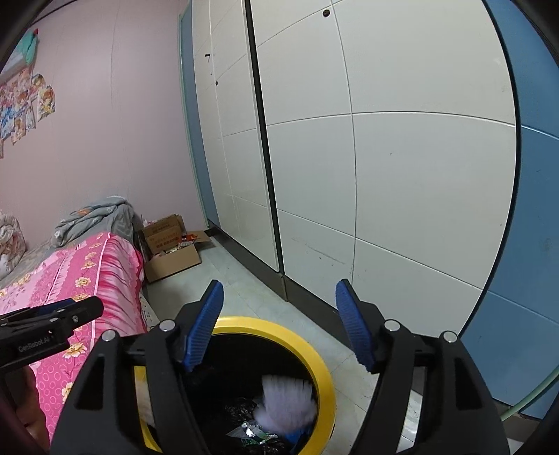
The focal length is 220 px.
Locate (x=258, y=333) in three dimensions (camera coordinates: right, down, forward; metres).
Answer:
(-0.034, 0.157, 0.288)

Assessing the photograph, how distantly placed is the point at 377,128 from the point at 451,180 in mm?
186

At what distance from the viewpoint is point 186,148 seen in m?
1.557

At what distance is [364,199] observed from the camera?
1.579 feet

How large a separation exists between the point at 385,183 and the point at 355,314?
16.02 inches

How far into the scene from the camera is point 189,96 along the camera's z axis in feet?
4.167

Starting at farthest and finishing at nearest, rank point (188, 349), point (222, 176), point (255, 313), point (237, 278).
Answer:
point (237, 278), point (222, 176), point (255, 313), point (188, 349)

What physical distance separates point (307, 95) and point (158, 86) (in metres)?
1.503

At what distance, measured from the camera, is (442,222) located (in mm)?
332

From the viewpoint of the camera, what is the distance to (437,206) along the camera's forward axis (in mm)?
333

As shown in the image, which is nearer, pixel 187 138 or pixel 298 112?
pixel 298 112

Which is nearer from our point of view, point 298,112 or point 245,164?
point 298,112

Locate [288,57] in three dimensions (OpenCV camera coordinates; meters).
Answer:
(0.023, -0.495, 0.482)

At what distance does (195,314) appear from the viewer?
8.4cm

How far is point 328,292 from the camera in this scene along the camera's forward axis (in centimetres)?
72.0

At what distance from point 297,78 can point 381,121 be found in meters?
0.287

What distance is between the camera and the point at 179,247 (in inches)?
56.53

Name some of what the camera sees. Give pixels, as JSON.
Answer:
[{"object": "blurred white-lilac wad", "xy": [287, 403]}]
